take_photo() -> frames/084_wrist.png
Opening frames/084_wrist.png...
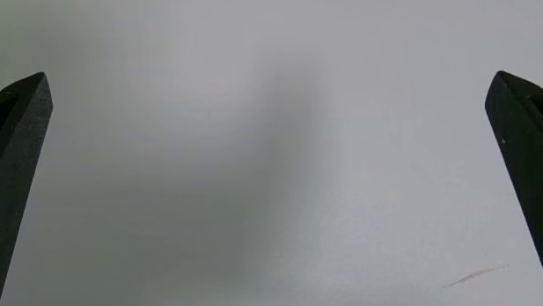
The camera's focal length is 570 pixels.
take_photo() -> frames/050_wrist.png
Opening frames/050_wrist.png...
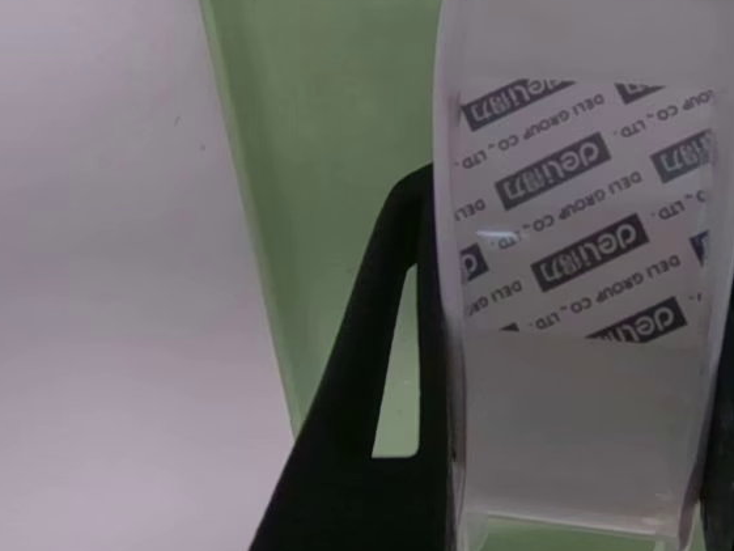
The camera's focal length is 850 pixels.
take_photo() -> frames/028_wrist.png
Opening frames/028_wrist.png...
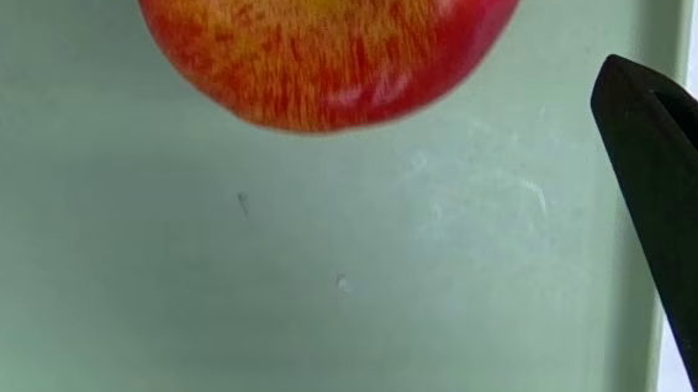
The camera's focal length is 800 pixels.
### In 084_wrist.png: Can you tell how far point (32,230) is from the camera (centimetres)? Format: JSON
{"estimate_cm": 19.4}

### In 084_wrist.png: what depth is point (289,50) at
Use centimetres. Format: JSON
{"estimate_cm": 22.8}

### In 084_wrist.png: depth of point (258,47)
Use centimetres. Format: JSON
{"estimate_cm": 22.6}

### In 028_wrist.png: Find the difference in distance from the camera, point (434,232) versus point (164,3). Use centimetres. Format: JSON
{"estimate_cm": 8.7}

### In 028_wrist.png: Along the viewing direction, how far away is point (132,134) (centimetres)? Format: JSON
{"estimate_cm": 20.6}

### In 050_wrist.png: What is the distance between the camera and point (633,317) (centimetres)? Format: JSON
{"estimate_cm": 12.3}

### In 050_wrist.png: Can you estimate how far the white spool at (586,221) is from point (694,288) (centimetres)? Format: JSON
{"estimate_cm": 1.9}

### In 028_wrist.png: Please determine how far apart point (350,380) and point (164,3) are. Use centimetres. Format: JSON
{"estimate_cm": 13.4}

